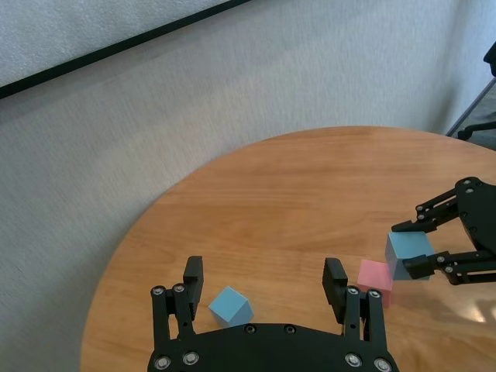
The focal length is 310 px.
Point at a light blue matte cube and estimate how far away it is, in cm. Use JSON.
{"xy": [231, 309], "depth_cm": 29.6}
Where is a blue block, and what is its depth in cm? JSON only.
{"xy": [404, 246], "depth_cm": 25.5}
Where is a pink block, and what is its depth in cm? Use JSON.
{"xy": [374, 275], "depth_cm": 28.9}
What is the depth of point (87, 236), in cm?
47.7
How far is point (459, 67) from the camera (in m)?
1.456
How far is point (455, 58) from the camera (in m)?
1.386
